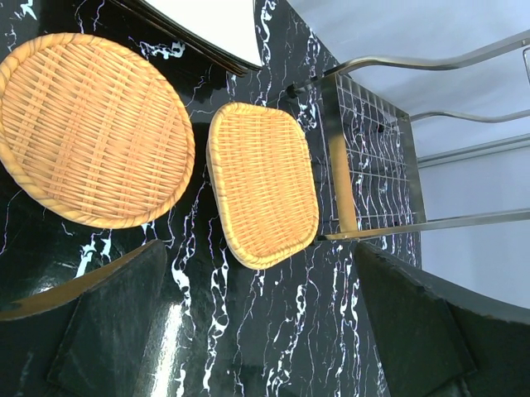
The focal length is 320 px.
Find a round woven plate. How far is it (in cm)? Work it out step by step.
Pixel: (91, 132)
Edge pixels: (97, 37), (97, 227)
Apparent size = 227 - 37 = 190 px
Actual size ≈ 17.0 cm
Depth = focal length * actual size / apparent size = 320 * 17.0 / 190 = 28.6 cm
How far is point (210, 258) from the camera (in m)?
0.383
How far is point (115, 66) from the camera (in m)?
0.300
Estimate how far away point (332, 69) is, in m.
0.506
